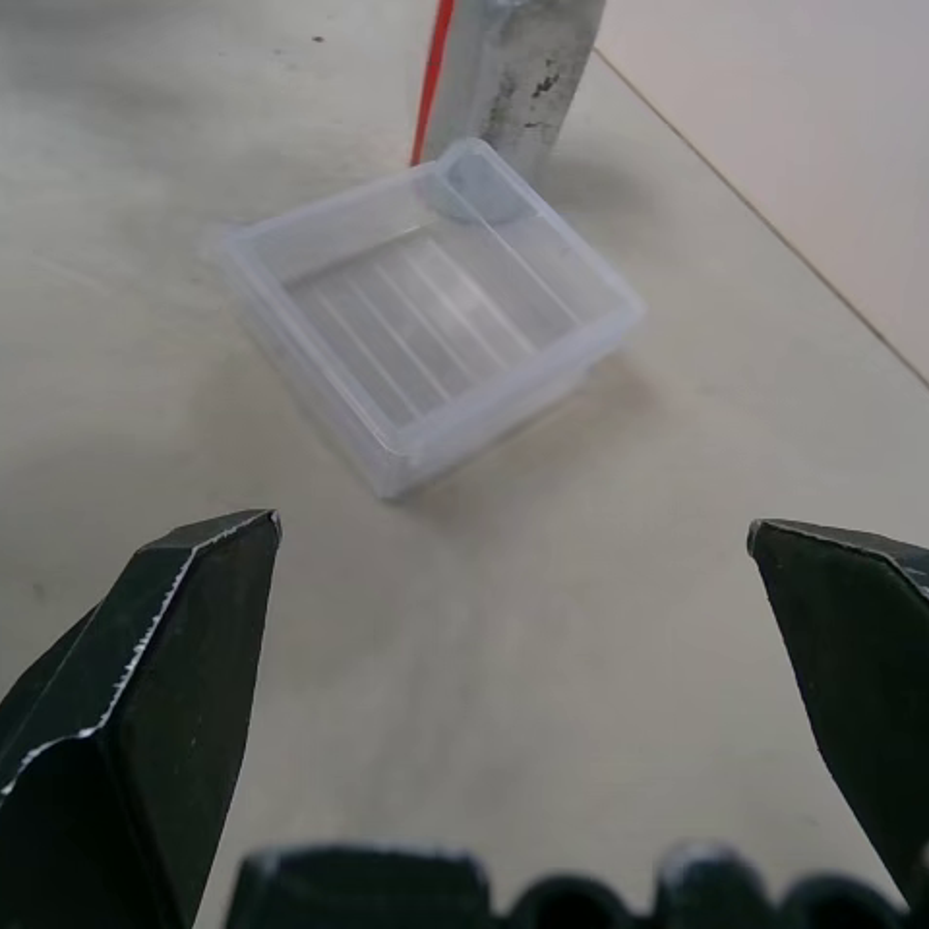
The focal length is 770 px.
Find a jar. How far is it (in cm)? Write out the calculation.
Location: (517, 76)
Opposite edges: (426, 70), (575, 92)
Size in the image = sqrt((575 - 426)**2 + (92 - 70)**2) = 151 px
Physical size ~ 5.4 cm
Distance = focal length * physical size / size in the image = 770 * 5.4 / 151 = 27.5 cm
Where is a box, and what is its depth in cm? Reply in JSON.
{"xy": [426, 328], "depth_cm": 26.8}
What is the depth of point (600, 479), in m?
0.252
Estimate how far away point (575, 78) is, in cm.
26.7
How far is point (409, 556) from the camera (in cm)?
22.6
